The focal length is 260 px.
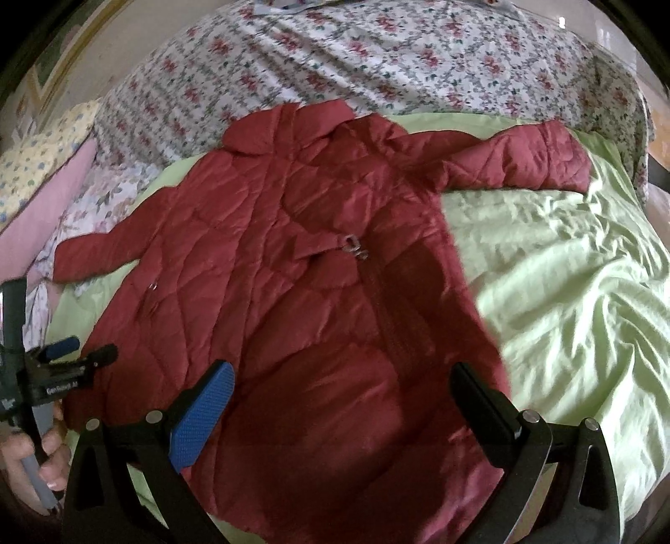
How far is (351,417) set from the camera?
0.14 metres

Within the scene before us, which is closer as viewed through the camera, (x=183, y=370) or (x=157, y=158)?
(x=183, y=370)

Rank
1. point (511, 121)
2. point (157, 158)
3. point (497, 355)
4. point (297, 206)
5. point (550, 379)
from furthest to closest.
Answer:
1. point (157, 158)
2. point (511, 121)
3. point (297, 206)
4. point (550, 379)
5. point (497, 355)

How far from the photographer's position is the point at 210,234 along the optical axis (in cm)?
32.6

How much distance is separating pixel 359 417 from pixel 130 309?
35.6 cm

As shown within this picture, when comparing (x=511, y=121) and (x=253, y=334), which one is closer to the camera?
(x=253, y=334)

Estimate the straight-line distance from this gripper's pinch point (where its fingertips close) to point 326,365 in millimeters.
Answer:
53

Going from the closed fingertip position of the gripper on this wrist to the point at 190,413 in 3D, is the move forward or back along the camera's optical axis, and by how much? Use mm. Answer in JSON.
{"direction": "back", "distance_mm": 60}

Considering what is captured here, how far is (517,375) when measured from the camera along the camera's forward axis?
16.0cm

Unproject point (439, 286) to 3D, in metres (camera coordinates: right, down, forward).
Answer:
(0.075, 0.000, 0.183)

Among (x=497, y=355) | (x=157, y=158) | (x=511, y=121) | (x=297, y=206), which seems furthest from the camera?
(x=157, y=158)

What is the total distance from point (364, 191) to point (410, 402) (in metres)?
0.25

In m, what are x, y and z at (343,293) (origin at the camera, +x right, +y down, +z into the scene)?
(0.003, 0.006, 0.223)

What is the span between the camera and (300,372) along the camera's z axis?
0.590 ft

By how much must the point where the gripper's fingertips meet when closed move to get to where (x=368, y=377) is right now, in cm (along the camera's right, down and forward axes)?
(1.8, 2.2, 3.1)

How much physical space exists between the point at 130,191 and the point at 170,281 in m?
0.48

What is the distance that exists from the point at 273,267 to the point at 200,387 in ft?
0.66

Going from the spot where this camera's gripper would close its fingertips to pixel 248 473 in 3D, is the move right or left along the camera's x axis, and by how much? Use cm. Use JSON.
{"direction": "left", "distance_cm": 6.7}

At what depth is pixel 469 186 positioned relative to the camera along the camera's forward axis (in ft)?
0.93

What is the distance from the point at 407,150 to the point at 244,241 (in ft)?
0.83

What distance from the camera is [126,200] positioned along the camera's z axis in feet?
1.61

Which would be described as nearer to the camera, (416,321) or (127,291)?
(416,321)

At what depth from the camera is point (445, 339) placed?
0.16 metres

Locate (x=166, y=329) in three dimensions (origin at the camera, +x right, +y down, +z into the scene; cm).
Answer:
(-20.3, 5.0, 24.9)

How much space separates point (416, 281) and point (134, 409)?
31.4cm

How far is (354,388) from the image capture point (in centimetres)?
15.4

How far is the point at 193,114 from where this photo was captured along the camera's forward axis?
0.44m
